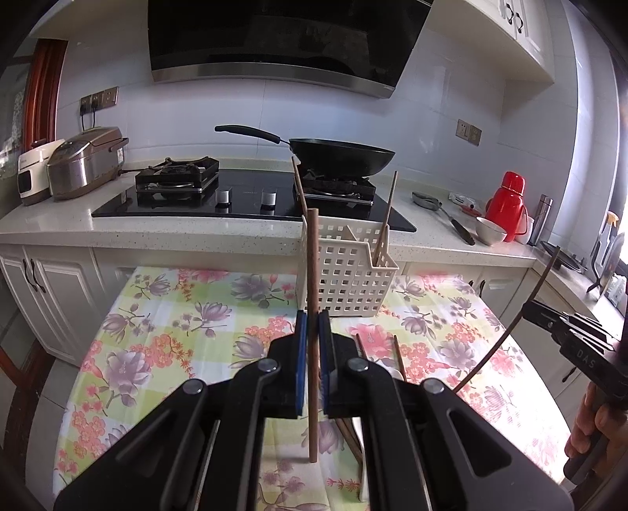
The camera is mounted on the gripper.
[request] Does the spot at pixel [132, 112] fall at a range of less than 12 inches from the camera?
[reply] no
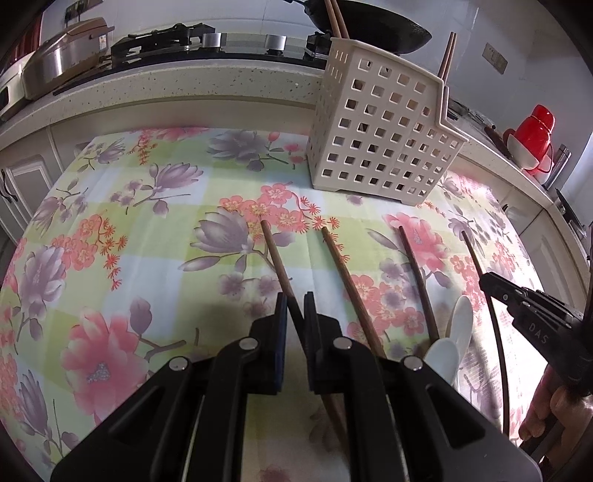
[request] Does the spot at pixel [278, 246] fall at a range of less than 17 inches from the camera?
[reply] yes
